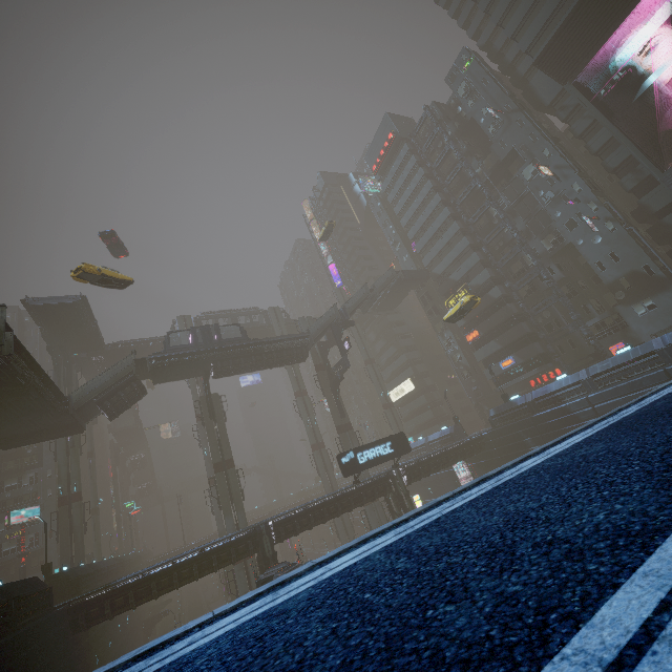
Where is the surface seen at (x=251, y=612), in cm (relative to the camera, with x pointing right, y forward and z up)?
(-83, 329, -271)

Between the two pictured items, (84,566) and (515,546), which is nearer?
(515,546)

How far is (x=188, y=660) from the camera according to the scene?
2654 millimetres

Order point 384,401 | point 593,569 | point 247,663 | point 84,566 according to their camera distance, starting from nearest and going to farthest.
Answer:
point 593,569, point 247,663, point 84,566, point 384,401

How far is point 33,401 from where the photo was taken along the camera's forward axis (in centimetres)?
2595

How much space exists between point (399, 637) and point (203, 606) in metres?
90.5

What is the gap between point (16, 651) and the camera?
47.4ft

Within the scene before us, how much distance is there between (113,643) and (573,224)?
215 feet

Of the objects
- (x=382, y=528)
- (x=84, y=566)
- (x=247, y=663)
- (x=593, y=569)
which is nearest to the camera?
(x=593, y=569)

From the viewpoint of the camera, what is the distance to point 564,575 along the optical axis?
176cm

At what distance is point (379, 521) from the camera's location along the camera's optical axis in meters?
40.7

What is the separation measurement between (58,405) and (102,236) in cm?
1960

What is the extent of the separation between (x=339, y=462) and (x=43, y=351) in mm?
64952

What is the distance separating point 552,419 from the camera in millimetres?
32375

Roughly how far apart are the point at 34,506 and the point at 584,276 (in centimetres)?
7981

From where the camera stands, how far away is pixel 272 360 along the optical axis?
134ft

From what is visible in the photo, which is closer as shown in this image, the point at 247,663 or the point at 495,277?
the point at 247,663

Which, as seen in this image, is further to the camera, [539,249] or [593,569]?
[539,249]

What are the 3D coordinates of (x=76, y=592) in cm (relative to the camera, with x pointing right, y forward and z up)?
(-1969, 2545, -1945)

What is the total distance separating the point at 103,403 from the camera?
32.0 meters

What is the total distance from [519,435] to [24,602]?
130 ft

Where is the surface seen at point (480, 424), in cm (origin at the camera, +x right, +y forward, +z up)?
(2844, 6619, -1748)

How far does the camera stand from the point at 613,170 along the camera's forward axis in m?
37.1
